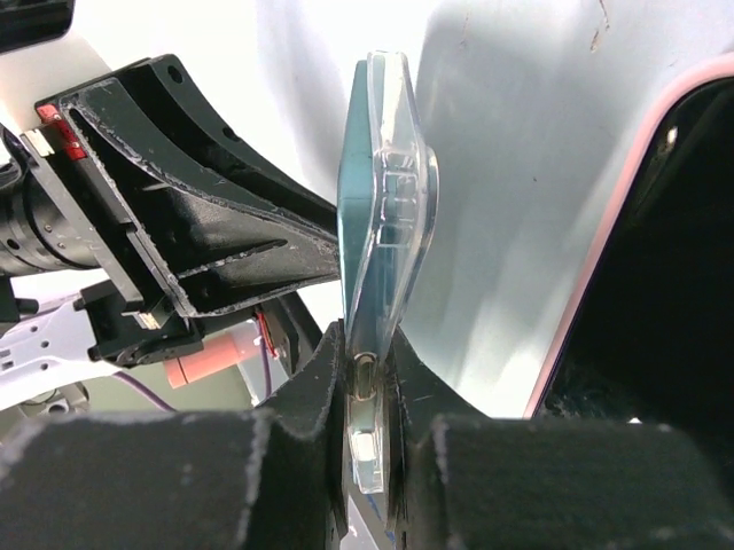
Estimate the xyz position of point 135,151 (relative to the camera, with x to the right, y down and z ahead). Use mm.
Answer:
(-85, -45, 160)

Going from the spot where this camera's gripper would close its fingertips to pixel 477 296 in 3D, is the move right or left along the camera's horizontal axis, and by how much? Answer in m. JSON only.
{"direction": "right", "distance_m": 0.037}

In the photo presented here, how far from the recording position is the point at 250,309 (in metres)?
0.459

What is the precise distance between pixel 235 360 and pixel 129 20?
60.2 cm

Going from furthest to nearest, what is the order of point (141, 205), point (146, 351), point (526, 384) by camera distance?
point (146, 351)
point (141, 205)
point (526, 384)

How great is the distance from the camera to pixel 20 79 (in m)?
0.159

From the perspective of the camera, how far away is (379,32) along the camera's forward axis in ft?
0.508

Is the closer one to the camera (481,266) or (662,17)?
(662,17)

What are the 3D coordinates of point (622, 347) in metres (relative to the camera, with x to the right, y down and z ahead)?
(0.054, 0.015, 0.096)

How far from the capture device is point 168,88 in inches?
7.21

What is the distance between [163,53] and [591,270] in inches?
23.20

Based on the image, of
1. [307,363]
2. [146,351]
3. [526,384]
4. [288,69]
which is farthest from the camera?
[146,351]

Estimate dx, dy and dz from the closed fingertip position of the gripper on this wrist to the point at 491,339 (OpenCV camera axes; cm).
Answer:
(4.3, 0.5, 0.6)

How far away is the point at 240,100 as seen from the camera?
32.6cm

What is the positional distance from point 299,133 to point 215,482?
23.7cm

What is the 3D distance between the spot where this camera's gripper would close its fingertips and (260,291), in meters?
0.075

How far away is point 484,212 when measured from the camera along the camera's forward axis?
13.8cm

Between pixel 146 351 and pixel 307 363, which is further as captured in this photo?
pixel 146 351

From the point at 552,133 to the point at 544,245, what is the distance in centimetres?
3.0

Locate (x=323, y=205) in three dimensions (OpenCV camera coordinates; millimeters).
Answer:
(-21, -32, 200)

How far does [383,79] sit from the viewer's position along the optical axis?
0.360 ft

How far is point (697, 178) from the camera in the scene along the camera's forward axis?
0.073 metres

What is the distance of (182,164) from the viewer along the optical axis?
17.3 cm

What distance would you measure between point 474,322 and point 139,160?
0.442 feet

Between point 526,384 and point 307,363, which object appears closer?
point 307,363

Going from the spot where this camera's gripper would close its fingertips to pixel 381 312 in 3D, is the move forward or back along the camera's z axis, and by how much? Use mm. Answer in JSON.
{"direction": "back", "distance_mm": 44}

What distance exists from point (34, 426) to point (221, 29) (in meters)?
0.337
